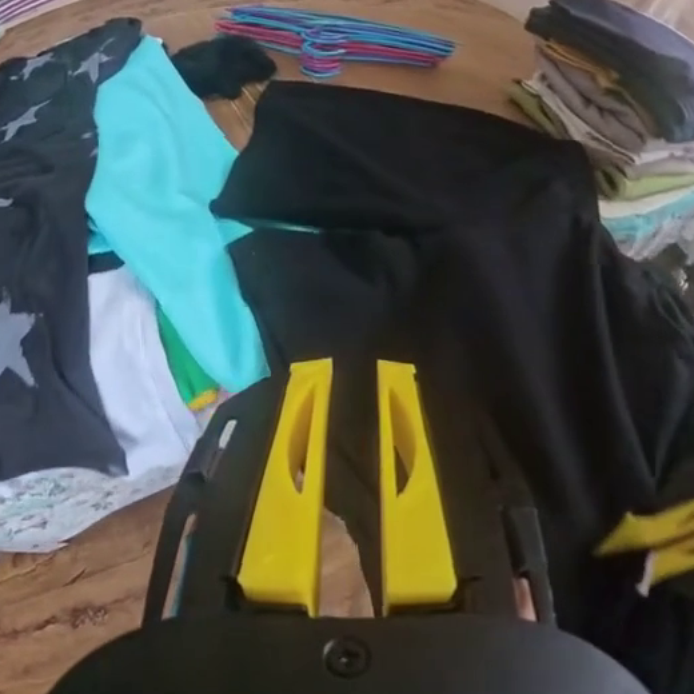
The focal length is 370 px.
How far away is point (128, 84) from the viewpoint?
1.153 ft

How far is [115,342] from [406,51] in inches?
31.17

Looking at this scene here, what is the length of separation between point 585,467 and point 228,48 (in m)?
0.728

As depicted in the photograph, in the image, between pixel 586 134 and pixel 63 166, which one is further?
pixel 586 134

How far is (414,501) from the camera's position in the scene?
0.075 metres

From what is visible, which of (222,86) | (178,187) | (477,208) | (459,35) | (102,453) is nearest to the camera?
(102,453)

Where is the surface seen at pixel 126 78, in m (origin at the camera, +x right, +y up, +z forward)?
(-0.278, 0.335, 0.354)

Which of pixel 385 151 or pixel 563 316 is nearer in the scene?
pixel 563 316

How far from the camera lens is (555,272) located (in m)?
0.373

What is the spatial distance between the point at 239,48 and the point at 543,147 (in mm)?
514

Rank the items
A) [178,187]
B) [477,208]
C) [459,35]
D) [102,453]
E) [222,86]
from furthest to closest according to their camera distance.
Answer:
[459,35] > [222,86] > [477,208] > [178,187] > [102,453]

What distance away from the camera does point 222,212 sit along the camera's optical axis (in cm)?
34.9

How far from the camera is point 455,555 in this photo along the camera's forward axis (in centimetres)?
6.3

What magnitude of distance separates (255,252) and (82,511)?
47.4 centimetres

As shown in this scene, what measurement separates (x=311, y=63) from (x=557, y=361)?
24.89 inches

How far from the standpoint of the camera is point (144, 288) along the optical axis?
0.814ft

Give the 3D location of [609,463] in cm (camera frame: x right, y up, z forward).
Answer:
(20.5, -9.0, 24.2)

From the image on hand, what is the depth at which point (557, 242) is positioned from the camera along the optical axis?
401 millimetres

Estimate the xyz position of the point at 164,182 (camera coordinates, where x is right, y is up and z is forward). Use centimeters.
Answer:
(-16.5, 14.9, 30.1)

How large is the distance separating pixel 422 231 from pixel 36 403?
37.7 cm

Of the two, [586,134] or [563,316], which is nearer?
[563,316]

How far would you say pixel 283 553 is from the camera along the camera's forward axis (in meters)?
0.065

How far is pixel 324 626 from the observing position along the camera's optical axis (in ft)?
0.159
